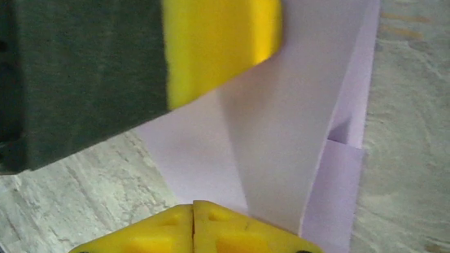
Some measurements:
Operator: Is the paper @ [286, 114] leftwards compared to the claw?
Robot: no
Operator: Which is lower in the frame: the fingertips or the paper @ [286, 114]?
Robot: the fingertips
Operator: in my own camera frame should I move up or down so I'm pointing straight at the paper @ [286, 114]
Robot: up
